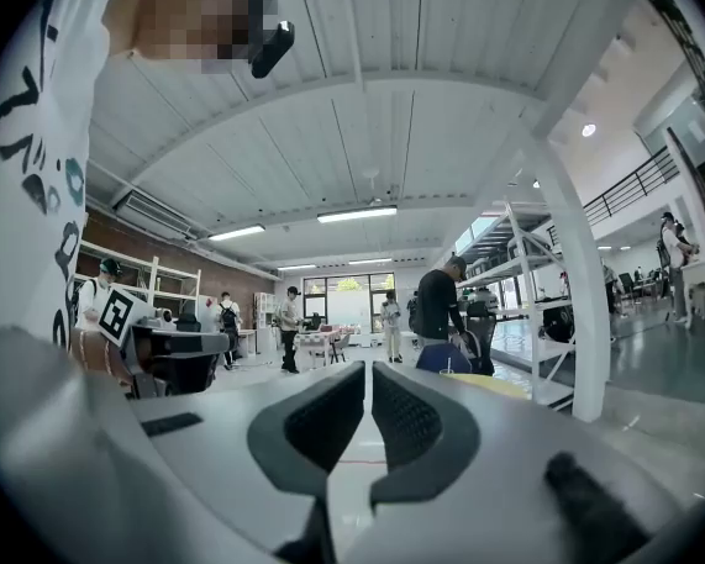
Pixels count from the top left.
Input: How far away from the viewer does the spot at [215, 321] sit? Give it in m.
Output: 3.69 m
Input: How far away from the viewer does the spot at [437, 304] sit? Give it in m.
Output: 1.59 m
Input: How far away from the viewer does the spot at [366, 200] sit? Give it in m.
Output: 2.92 m
Input: How far away from the viewer does the spot at [256, 259] sit? Give it in m.
Output: 5.20 m
